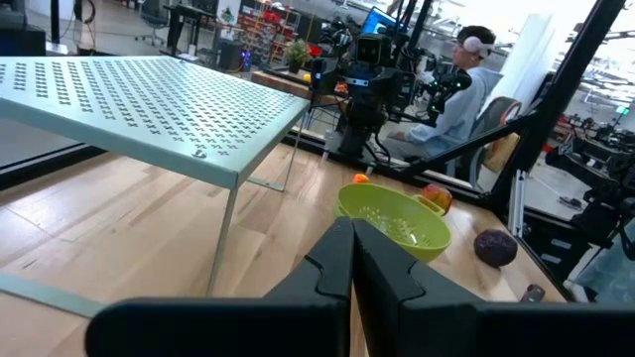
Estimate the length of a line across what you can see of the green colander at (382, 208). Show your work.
Real size ≈ 15.0 cm
Endpoints: (342, 187), (448, 244)
Size in the image = sqrt((448 - 342)^2 + (244 - 187)^2) = 120 px
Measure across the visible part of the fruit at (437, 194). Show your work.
Real size ≈ 5.8 cm
Endpoints: (427, 185), (450, 206)
Size in the image = sqrt((450 - 427)^2 + (206 - 185)^2) = 31 px
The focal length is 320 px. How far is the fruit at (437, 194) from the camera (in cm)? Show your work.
Depth = focal length * real size / size in the image = 320 * 5.8 / 31 = 59.9 cm
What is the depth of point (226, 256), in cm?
35.1
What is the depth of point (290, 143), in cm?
76.7
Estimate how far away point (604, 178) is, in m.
0.73
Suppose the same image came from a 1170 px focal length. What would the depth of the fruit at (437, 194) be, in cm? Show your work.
Depth = focal length * real size / size in the image = 1170 * 5.8 / 31 = 218.9 cm
